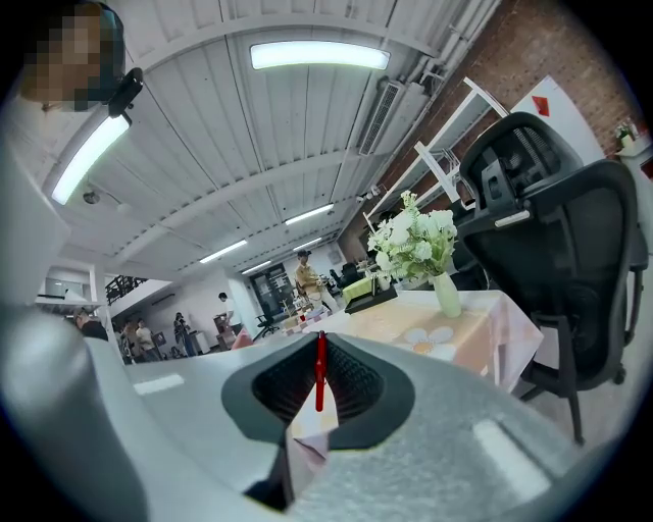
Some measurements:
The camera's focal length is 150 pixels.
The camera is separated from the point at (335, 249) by 523.0 centimeters.
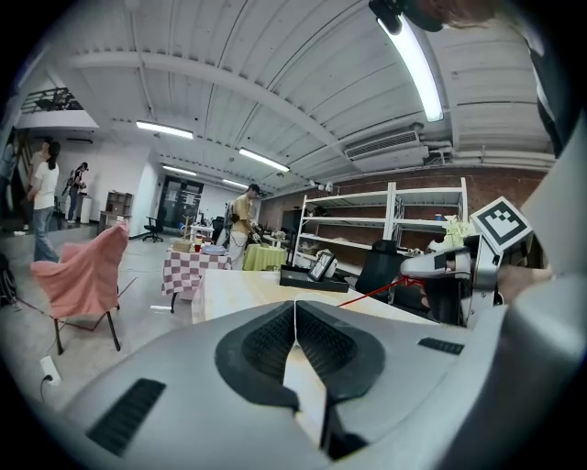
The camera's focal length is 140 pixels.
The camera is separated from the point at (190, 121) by 194.5 centimeters.
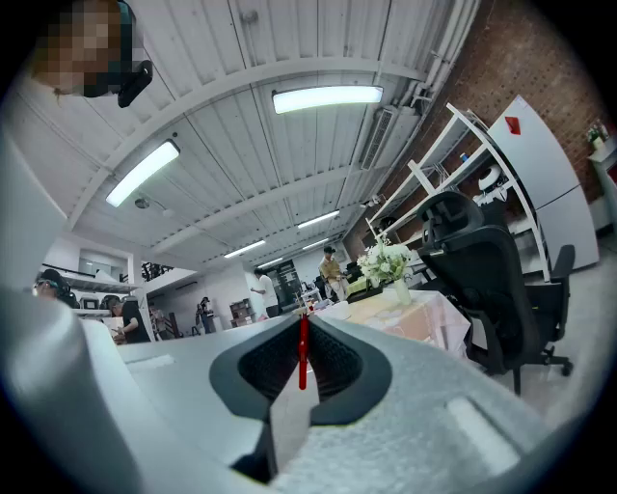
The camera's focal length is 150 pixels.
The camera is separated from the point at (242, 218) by 313.6 centimeters.
